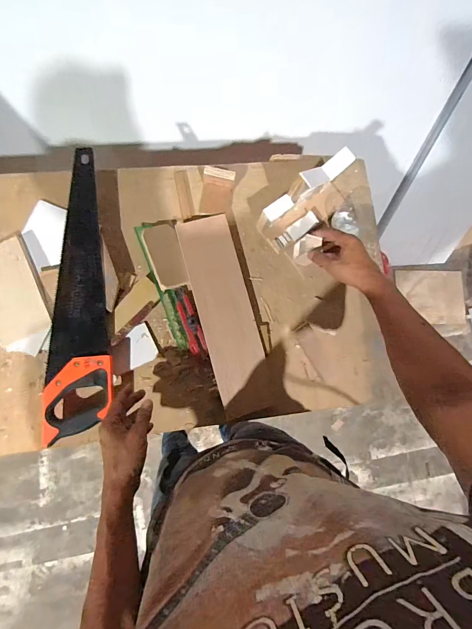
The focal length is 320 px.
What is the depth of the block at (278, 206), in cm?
59.3
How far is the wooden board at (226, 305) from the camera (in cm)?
60.5
